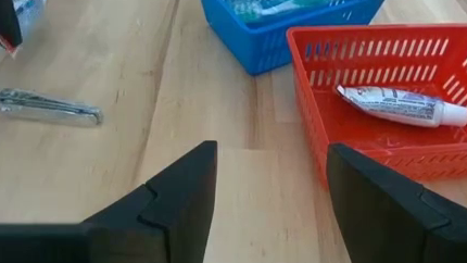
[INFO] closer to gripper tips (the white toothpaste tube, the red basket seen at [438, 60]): white toothpaste tube
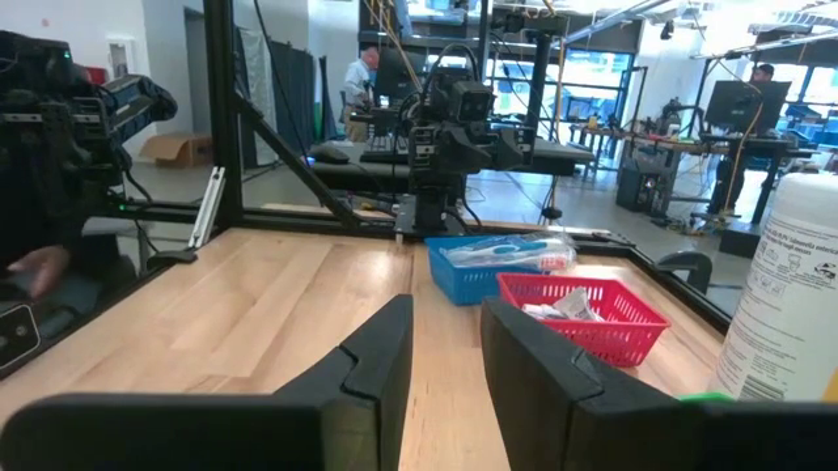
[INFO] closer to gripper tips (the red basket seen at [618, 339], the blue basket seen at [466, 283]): red basket
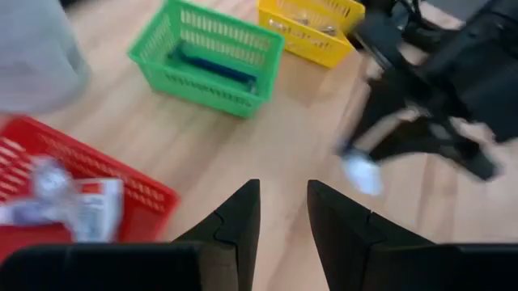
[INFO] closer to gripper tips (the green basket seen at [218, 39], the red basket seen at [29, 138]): red basket
